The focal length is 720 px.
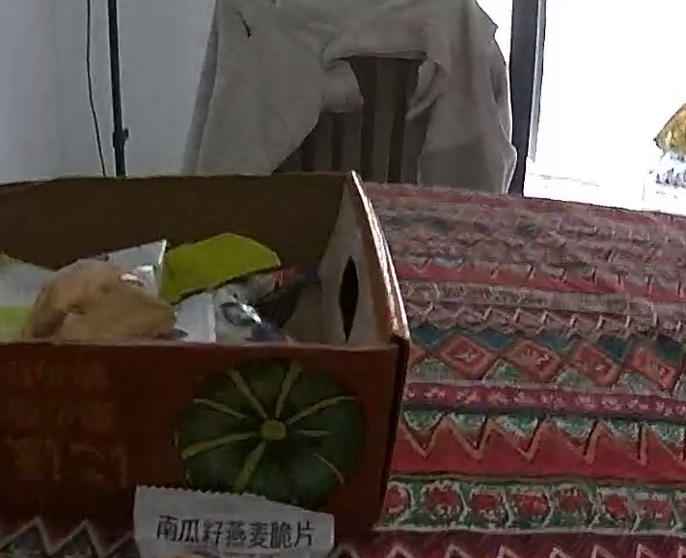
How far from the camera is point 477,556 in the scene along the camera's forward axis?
0.220m

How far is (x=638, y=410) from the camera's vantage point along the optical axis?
31.6 cm

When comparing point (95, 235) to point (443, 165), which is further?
point (443, 165)

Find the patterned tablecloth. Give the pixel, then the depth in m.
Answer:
[630, 383], 0.341 m

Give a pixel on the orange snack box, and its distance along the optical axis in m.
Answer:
(12, 410), 0.203 m

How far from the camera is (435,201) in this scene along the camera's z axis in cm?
63.5

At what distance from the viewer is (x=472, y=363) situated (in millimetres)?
350

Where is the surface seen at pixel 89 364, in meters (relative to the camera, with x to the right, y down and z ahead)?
(-0.073, 0.024, 0.198)

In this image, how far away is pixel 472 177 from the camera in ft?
3.818

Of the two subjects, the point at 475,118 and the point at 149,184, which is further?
the point at 475,118

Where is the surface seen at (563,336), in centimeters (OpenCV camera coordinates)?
(12.3, 2.9, 38.7)

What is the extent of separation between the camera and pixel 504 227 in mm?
576

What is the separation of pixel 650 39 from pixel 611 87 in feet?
1.210

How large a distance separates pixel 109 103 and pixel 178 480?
5.552ft

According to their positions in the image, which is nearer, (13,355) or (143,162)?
(13,355)

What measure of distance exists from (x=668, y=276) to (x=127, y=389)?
17.15 inches

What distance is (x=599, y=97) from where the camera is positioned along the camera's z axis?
342.6 centimetres

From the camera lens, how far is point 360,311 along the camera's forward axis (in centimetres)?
28.0

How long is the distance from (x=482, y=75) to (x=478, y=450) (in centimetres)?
94.2
